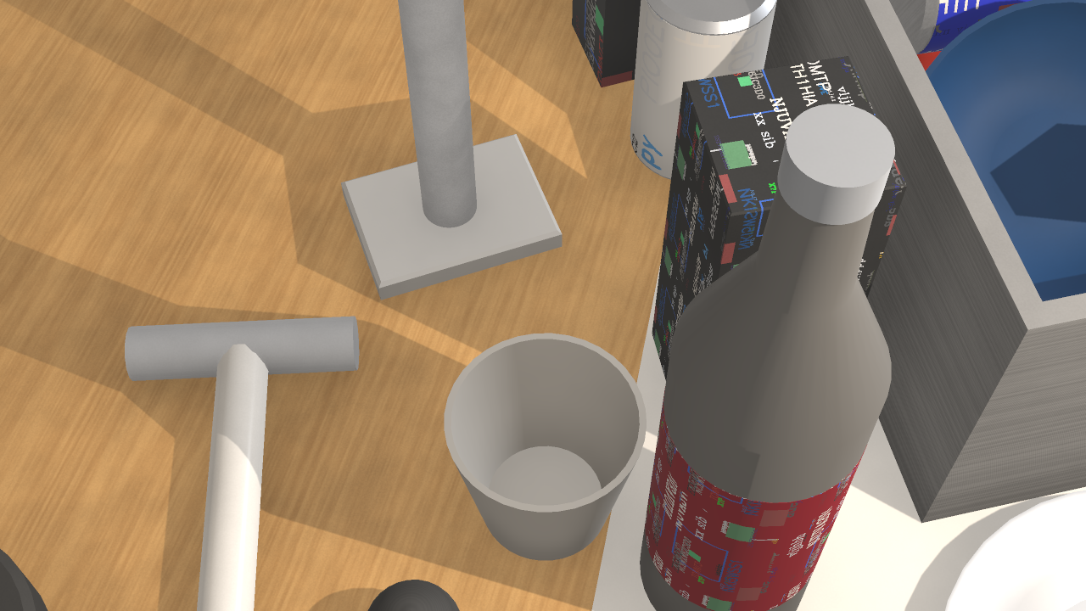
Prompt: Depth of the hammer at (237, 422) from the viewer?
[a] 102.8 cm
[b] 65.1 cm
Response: b

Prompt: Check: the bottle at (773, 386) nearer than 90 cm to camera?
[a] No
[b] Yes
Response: b

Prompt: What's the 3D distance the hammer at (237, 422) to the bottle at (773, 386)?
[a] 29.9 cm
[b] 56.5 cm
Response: a

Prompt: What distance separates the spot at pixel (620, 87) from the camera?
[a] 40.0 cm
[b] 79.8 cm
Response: b

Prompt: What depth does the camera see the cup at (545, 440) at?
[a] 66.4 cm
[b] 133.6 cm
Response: a

